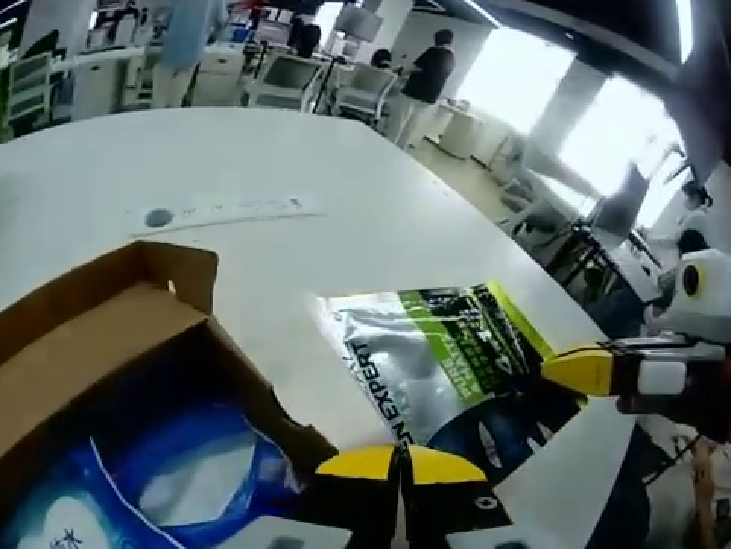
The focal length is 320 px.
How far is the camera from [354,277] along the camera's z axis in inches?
15.85

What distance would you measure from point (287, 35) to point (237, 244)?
291.7cm

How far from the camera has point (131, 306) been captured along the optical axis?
0.207m

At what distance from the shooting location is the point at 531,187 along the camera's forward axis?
1.951 meters

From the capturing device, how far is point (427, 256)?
0.501 m

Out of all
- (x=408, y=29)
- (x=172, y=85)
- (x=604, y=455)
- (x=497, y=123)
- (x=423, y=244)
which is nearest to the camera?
(x=604, y=455)

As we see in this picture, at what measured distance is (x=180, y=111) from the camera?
682 millimetres

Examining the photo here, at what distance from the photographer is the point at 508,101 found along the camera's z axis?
3.821 meters

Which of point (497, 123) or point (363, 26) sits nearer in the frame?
point (363, 26)

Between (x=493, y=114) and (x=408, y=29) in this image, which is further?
(x=408, y=29)

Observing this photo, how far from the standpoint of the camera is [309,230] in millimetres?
447

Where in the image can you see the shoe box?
(38,358)

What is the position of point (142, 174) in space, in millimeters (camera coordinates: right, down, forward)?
(-381, -173, 425)

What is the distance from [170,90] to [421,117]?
8.466 feet

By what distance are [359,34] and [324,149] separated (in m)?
3.009

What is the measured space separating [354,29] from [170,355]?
11.824ft

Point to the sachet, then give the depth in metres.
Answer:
(452,358), 0.159 metres

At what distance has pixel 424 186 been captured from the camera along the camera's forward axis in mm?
752

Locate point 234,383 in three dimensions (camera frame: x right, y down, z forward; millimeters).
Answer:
(-82, 65, 178)
